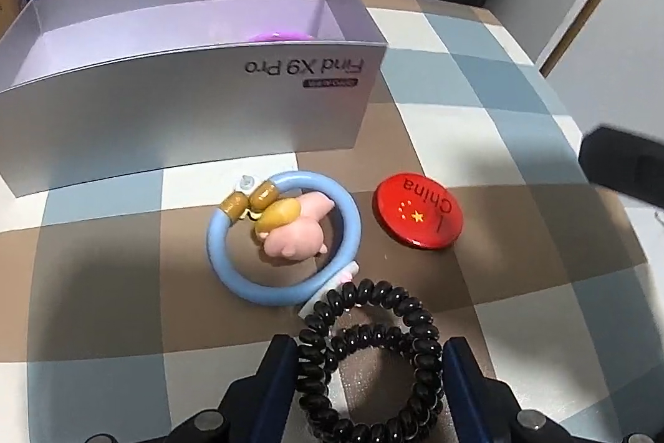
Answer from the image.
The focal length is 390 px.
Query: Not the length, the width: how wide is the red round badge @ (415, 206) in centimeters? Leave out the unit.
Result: 4.2
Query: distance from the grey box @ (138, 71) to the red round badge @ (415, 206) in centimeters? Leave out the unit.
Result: 12.8
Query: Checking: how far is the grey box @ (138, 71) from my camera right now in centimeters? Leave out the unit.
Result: 10.7
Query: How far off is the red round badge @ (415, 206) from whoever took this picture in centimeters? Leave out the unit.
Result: 17.0
